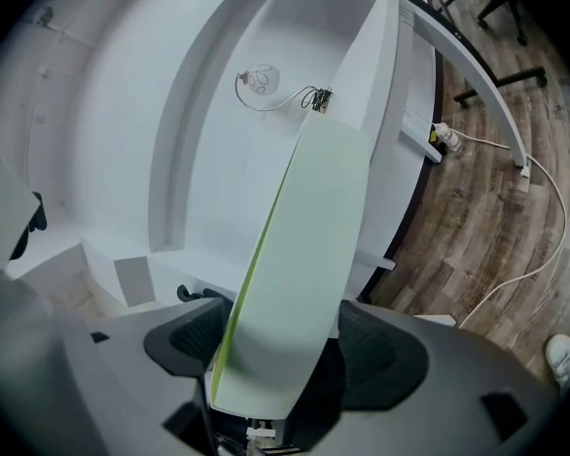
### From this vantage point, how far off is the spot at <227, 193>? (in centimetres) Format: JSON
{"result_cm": 54.9}

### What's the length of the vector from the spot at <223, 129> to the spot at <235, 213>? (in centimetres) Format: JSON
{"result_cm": 33.8}

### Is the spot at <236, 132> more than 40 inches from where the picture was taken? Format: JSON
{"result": false}

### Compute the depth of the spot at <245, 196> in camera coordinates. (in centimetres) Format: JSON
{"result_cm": 54.5}

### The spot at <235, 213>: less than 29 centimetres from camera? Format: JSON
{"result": false}

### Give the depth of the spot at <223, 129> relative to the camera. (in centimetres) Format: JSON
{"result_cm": 48.4}

